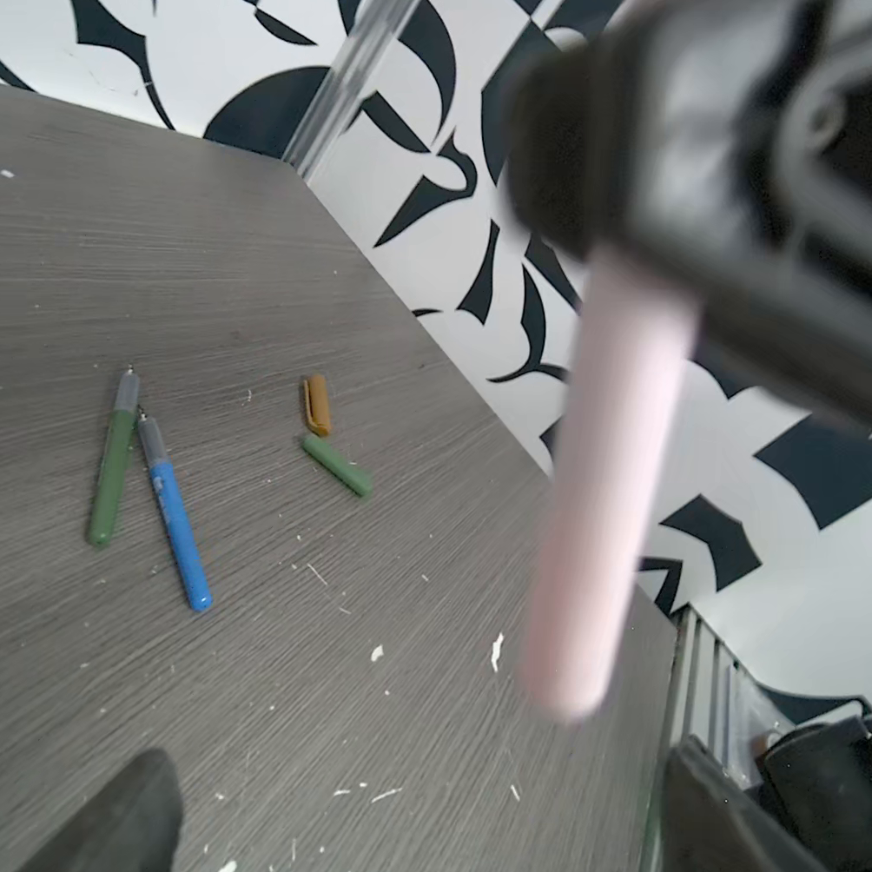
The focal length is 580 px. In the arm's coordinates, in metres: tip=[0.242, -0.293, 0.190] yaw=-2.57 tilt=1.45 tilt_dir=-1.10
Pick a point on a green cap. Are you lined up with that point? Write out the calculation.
Green cap: at (337, 467)
Spot straight below the gripper: (404, 785)
Offset right in the picture: about 0.060 m, after correcting for the viewing angle (in raw pixels, the point is left of the landing spot)
Offset up in the picture: about 0.295 m
Picture right, in the arm's axes = (cos(yaw), sin(yaw)) = (cos(-2.57), sin(-2.57)) = (-0.841, -0.541)
Picture up, in the arm's axes = (-sin(yaw), cos(yaw)) = (0.541, -0.841)
Move = offset right * picture right + offset up * picture up = 0.060 * (-0.841, -0.541) + 0.295 * (0.541, -0.841) = (0.109, -0.281) m
Target = tip + move = (0.242, -0.293) + (0.109, -0.281) = (0.351, -0.574) m
Distance to move = sqrt(0.109^2 + (-0.281)^2) = 0.301 m
Lined up (within 0.02 m)? 0.301 >= 0.02, so no
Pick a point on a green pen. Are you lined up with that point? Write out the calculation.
Green pen: at (114, 472)
Spot straight below the gripper: (404, 785)
Offset right in the picture: about -0.067 m
Offset up in the picture: about 0.194 m
Picture right, in the arm's axes = (cos(yaw), sin(yaw)) = (cos(-2.57), sin(-2.57)) = (-0.841, -0.541)
Picture up, in the arm's axes = (-sin(yaw), cos(yaw)) = (0.541, -0.841)
Move = offset right * picture right + offset up * picture up = -0.067 * (-0.841, -0.541) + 0.194 * (0.541, -0.841) = (0.161, -0.127) m
Target = tip + move = (0.242, -0.293) + (0.161, -0.127) = (0.403, -0.420) m
Distance to move = sqrt(0.161^2 + (-0.127)^2) = 0.205 m
Lined up (within 0.02 m)? 0.205 >= 0.02, so no
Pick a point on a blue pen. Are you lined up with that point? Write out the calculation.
Blue pen: at (176, 531)
Spot straight below the gripper: (404, 785)
Offset right in the picture: about -0.027 m
Offset up in the picture: about 0.177 m
Picture right, in the arm's axes = (cos(yaw), sin(yaw)) = (cos(-2.57), sin(-2.57)) = (-0.841, -0.541)
Picture up, in the arm's axes = (-sin(yaw), cos(yaw)) = (0.541, -0.841)
Move = offset right * picture right + offset up * picture up = -0.027 * (-0.841, -0.541) + 0.177 * (0.541, -0.841) = (0.118, -0.134) m
Target = tip + move = (0.242, -0.293) + (0.118, -0.134) = (0.360, -0.427) m
Distance to move = sqrt(0.118^2 + (-0.134)^2) = 0.179 m
Lined up (within 0.02 m)? 0.179 >= 0.02, so no
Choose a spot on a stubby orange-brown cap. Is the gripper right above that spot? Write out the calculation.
Stubby orange-brown cap: at (316, 404)
Spot straight below the gripper: (404, 785)
Offset right in the picture: about 0.032 m, after correcting for the viewing angle (in raw pixels, the point is left of the landing spot)
Offset up in the picture: about 0.348 m
Picture right, in the arm's axes = (cos(yaw), sin(yaw)) = (cos(-2.57), sin(-2.57)) = (-0.841, -0.541)
Picture up, in the arm's axes = (-sin(yaw), cos(yaw)) = (0.541, -0.841)
Move = offset right * picture right + offset up * picture up = 0.032 * (-0.841, -0.541) + 0.348 * (0.541, -0.841) = (0.161, -0.310) m
Target = tip + move = (0.242, -0.293) + (0.161, -0.310) = (0.403, -0.603) m
Distance to move = sqrt(0.161^2 + (-0.310)^2) = 0.349 m
Lined up (within 0.02 m)? 0.349 >= 0.02, so no
